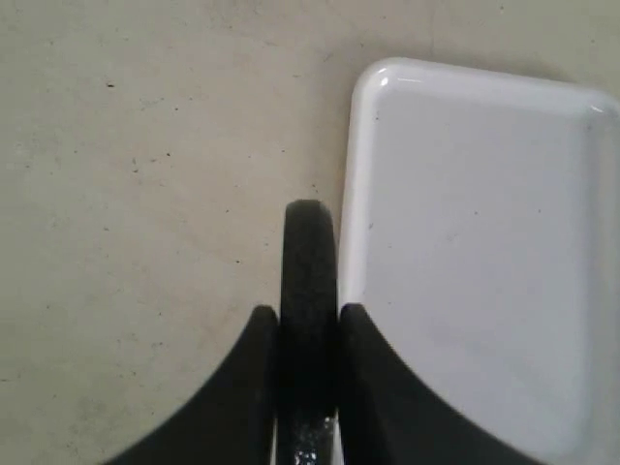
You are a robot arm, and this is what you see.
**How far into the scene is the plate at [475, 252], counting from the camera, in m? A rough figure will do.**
The depth is 0.32 metres.

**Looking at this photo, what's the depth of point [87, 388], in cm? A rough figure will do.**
Depth: 28 centimetres.

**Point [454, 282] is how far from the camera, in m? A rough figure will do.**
0.32 metres, roughly.

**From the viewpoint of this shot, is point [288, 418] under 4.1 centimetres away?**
no

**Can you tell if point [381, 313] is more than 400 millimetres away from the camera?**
no

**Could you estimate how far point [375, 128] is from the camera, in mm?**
321 millimetres or so.

